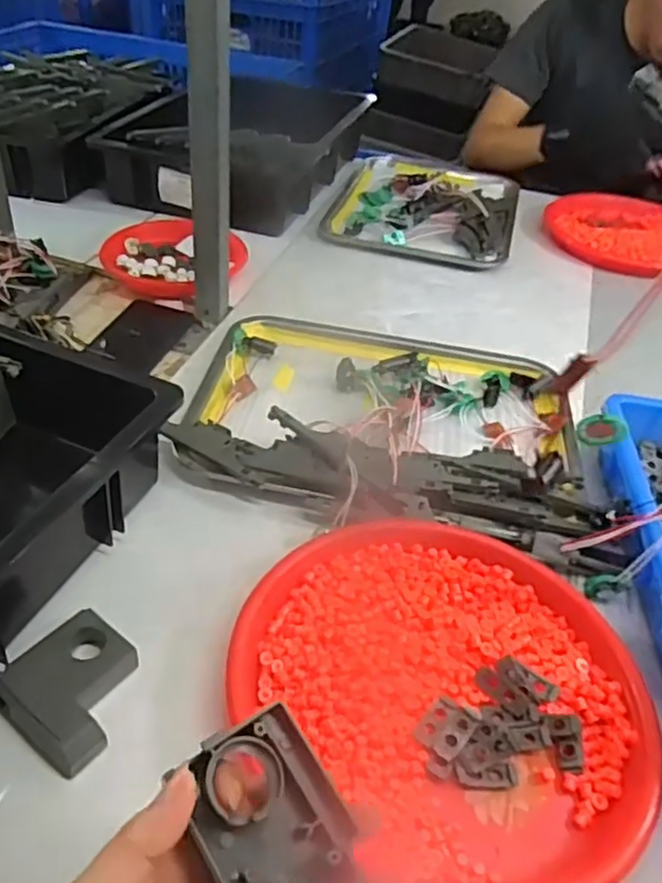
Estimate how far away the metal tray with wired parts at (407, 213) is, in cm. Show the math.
Edges: (331, 205), (511, 241)
True size ≈ 28.9 cm
Size in the image = √((511 − 331)² + (241 − 205)²) = 184 px
Focal length ≈ 680 px
Depth = focal length × true size / size in the image = 680 × 28.9 / 184 = 106.8 cm
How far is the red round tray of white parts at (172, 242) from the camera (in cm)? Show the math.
Edges: (97, 253), (245, 265)
True size ≈ 19.2 cm
Size in the image = √((245 − 97)² + (265 − 253)²) = 148 px
Depth = focal length × true size / size in the image = 680 × 19.2 / 148 = 88.2 cm
